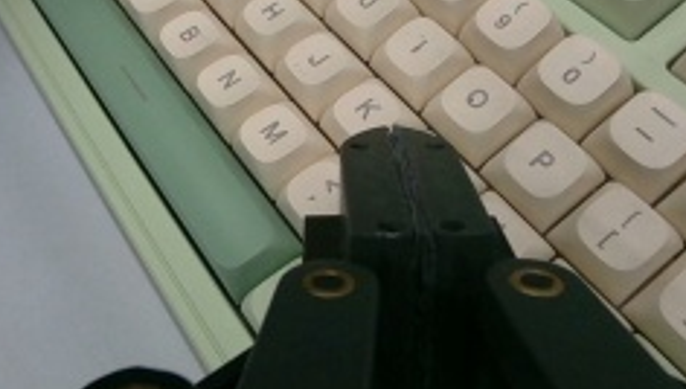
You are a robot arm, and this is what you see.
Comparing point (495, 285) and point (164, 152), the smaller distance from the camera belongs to point (495, 285).
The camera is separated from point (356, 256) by 72 mm.
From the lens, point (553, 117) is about 131 mm away.
